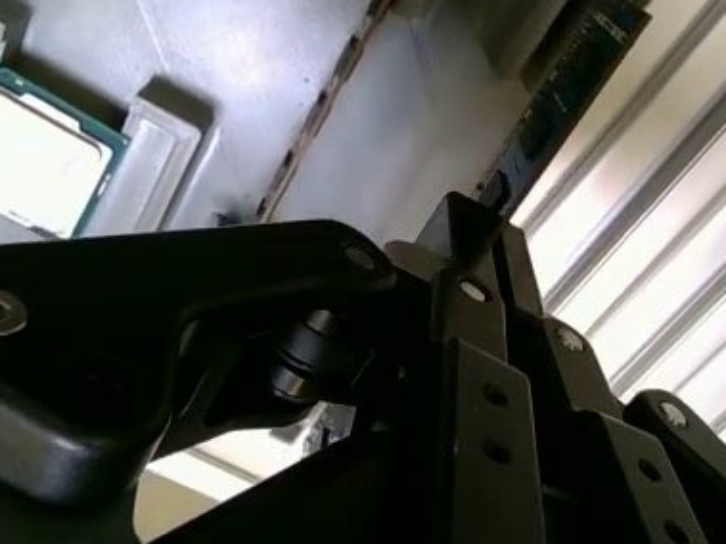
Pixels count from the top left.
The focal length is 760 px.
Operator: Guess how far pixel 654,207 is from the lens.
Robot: approximately 208 millimetres
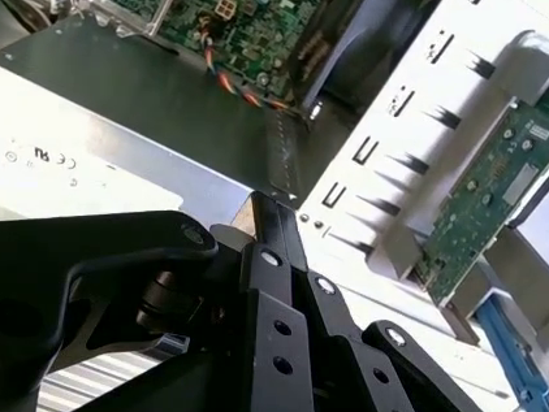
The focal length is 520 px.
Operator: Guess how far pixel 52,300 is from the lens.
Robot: approximately 73 millimetres
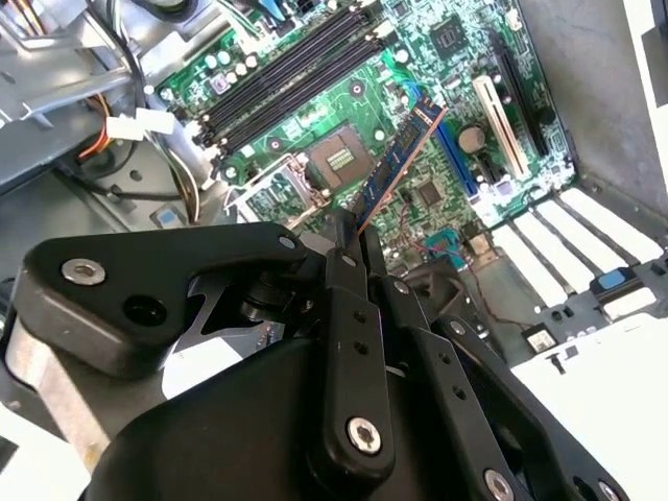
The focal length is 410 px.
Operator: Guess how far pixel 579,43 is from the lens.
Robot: approximately 241 millimetres
